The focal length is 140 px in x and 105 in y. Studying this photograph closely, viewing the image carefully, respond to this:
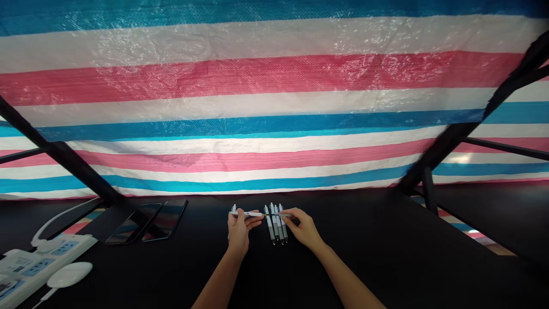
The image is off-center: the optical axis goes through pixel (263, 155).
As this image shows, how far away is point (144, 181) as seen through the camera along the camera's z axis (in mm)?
475

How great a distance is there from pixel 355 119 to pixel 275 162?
0.777 ft

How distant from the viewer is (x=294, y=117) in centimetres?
30.3

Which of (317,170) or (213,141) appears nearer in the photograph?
(213,141)

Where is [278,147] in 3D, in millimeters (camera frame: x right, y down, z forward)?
(39, -27, 356)

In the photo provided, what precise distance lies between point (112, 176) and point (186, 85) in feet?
1.736

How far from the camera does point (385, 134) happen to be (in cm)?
36.5

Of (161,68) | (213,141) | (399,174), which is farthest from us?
(399,174)

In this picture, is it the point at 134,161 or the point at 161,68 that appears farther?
the point at 134,161

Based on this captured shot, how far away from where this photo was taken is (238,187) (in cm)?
45.9

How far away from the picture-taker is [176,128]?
313mm

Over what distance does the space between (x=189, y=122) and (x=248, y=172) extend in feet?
0.744

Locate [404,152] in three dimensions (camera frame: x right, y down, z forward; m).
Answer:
(0.461, -0.009, 0.440)

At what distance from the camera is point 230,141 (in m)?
0.354

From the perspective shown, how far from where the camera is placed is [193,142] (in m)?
0.364

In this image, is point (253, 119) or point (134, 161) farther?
point (134, 161)

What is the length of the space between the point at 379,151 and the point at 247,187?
0.442 metres

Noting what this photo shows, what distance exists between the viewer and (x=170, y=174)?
1.344 feet

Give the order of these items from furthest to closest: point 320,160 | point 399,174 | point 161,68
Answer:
point 399,174
point 320,160
point 161,68

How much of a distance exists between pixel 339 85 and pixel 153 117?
0.404m

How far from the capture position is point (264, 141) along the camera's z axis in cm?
34.5

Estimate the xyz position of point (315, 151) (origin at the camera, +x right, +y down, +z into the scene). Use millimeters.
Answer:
(147, -13, 378)

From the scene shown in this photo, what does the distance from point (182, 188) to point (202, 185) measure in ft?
0.287
